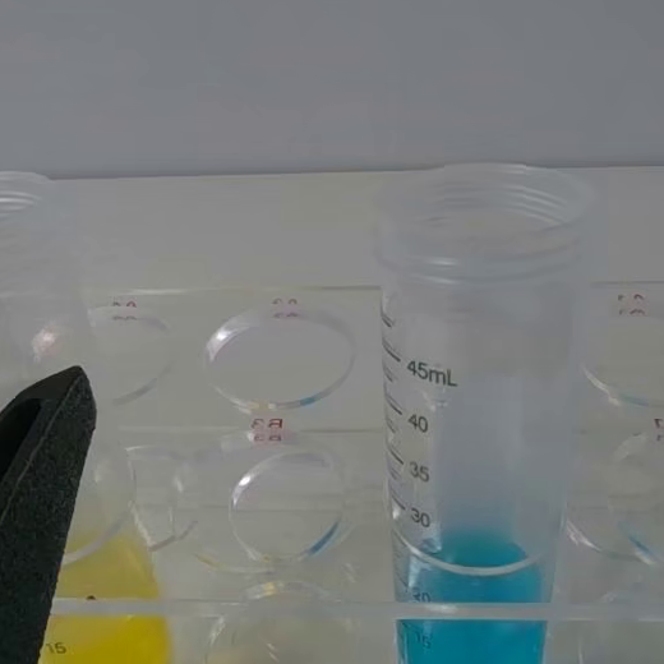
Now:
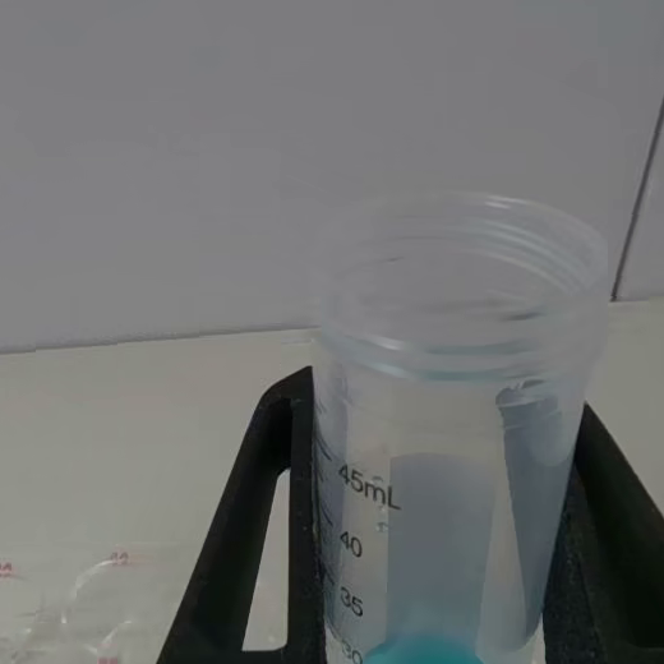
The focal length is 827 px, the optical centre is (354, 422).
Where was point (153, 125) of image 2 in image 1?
out of view
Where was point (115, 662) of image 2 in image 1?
hidden
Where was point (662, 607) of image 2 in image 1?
on the gripper
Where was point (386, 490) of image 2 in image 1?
moved
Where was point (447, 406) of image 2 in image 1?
moved
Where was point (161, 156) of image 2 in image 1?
out of view
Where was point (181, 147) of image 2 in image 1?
out of view
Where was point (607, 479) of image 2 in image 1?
on the gripper
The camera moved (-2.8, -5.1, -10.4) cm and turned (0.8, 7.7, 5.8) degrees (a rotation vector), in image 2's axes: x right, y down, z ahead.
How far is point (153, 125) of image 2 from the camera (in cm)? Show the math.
Match in image 1: out of view, so can't triangulate
Depth by eye ≈ 35.4 cm
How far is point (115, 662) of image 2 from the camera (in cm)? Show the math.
Match in image 1: hidden, so can't triangulate
Depth by eye ≈ 31.9 cm
